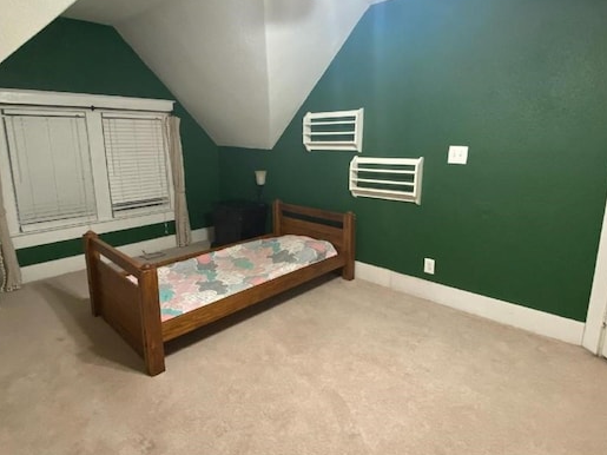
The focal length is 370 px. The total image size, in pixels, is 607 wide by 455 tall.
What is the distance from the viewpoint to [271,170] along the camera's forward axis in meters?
4.09

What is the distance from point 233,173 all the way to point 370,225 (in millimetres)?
2044

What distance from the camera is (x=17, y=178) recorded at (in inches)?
127

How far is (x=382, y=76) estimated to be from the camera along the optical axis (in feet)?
9.78

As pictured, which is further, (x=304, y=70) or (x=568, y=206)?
(x=304, y=70)

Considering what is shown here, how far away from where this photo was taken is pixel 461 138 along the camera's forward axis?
8.79ft

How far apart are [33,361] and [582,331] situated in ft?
11.0

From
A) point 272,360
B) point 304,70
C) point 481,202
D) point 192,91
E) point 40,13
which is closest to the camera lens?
point 40,13

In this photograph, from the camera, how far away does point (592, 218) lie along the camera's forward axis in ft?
7.50

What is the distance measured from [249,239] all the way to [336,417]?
2106 millimetres

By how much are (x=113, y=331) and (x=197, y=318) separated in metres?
0.73

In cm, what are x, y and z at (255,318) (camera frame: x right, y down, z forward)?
(-36, 67, 274)

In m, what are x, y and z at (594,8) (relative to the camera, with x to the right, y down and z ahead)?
(1.59, -1.21, 2.09)

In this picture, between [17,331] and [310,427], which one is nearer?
[310,427]

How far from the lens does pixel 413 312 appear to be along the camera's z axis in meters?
2.87

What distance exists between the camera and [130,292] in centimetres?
215

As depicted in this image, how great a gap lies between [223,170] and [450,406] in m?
3.69

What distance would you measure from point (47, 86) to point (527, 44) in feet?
12.7

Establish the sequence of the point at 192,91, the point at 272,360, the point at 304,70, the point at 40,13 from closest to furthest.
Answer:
the point at 40,13 → the point at 272,360 → the point at 304,70 → the point at 192,91

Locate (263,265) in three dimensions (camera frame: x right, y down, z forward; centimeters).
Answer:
(-33, 30, 297)

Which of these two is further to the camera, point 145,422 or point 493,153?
point 493,153

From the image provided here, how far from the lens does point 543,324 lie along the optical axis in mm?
2566

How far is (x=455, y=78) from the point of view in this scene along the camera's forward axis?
8.62 ft
